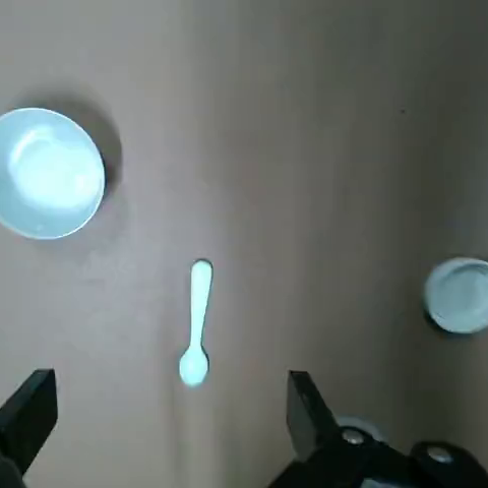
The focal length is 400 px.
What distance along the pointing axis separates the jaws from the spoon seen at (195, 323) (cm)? About 28.8 centimetres
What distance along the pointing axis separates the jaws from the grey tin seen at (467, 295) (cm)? About 28.3 centimetres
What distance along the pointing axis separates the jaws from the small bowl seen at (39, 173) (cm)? About 25.6 centimetres
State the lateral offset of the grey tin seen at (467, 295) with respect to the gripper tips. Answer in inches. 12.1 inches to the right
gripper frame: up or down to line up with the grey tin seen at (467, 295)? Down
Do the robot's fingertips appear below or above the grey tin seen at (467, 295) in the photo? Below
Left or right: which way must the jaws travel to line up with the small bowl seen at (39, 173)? Left
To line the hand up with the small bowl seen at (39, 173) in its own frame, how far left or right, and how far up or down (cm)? 15.5 centimetres to the left, then 9.6 centimetres up
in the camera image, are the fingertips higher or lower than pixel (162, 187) Lower
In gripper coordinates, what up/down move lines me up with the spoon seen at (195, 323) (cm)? 7.1 centimetres down
